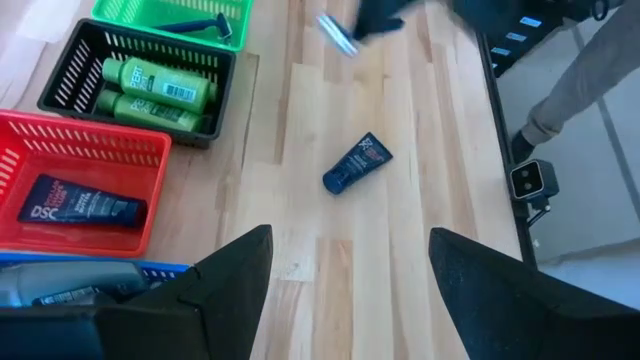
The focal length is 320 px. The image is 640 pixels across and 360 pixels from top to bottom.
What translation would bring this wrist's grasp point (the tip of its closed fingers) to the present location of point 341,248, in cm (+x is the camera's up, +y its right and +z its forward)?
(-5.2, 1.0, 24.2)

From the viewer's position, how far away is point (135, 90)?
0.317 metres

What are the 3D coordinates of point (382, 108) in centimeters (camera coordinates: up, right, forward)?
(10.1, 8.1, 43.8)

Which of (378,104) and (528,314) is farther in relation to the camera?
(378,104)

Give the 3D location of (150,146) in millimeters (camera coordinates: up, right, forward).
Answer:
(34, -161, 301)

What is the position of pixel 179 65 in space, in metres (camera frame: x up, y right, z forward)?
(0.134, -0.163, 0.366)

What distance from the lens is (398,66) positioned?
475 millimetres

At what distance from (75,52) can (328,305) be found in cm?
35.5

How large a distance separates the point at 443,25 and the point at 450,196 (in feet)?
1.023

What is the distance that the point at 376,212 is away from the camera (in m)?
0.378

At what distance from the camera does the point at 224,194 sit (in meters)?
0.340

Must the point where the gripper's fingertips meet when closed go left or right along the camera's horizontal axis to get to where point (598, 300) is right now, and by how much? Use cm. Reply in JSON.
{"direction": "right", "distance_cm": 4.3}

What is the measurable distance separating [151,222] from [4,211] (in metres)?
0.140

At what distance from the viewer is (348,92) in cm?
43.2

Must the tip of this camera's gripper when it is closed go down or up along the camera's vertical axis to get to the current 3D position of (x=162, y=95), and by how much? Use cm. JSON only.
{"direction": "up", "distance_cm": 10.6}

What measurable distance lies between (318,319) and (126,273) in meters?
0.177

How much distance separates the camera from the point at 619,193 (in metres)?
1.462

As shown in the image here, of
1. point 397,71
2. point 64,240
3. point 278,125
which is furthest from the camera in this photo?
point 397,71

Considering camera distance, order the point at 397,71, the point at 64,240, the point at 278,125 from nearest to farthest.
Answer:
the point at 64,240 < the point at 278,125 < the point at 397,71

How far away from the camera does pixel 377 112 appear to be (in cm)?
43.3

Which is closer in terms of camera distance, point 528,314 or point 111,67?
point 528,314

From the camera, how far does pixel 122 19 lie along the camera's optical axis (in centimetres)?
36.3

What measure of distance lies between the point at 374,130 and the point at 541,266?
0.907ft

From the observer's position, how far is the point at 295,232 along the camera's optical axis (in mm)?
344

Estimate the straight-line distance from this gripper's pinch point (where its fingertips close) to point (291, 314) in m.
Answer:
0.235

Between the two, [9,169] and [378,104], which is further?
[378,104]

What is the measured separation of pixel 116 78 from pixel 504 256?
1.194 ft
